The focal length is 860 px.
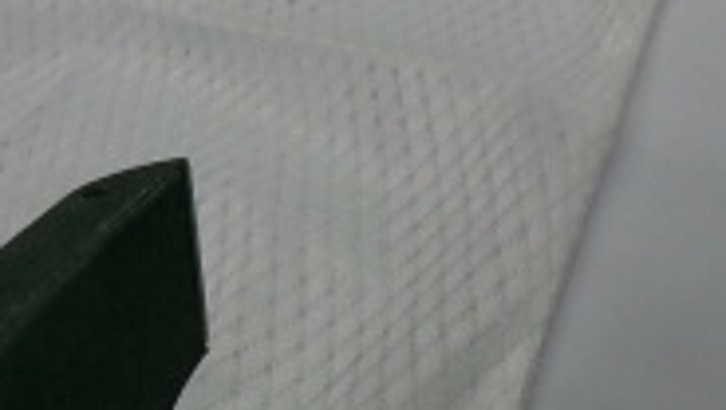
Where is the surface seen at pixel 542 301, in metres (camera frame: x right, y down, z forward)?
(0.038, 0.020, 0.178)

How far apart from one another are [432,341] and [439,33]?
0.305 feet

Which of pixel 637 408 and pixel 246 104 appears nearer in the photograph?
pixel 637 408

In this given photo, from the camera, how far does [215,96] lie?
22.6 centimetres

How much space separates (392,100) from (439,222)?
0.129ft

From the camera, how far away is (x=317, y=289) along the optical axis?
188 mm

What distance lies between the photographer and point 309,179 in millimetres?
206

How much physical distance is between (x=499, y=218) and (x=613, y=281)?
2.9cm

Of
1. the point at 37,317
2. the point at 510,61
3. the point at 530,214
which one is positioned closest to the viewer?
the point at 37,317

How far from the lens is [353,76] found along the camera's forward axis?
22.3cm

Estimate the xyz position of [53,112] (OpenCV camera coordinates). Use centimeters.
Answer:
(-7.7, -2.4, 23.0)

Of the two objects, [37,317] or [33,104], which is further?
[33,104]

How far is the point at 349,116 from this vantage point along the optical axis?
0.216m

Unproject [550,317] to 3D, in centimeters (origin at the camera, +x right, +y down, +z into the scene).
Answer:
(3.9, 2.3, 17.7)

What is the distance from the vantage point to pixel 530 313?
0.177 m

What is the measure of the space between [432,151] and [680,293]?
0.067 metres

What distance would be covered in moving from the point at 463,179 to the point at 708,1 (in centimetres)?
9.4

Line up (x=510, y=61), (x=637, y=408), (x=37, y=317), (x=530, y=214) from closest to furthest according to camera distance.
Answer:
(x=37, y=317) < (x=637, y=408) < (x=530, y=214) < (x=510, y=61)

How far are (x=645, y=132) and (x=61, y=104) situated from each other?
0.487ft

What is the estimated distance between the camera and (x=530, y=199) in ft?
0.635

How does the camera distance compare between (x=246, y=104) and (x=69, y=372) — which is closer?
(x=69, y=372)

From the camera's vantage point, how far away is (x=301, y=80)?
22.5 centimetres

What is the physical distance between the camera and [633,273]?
0.180 m
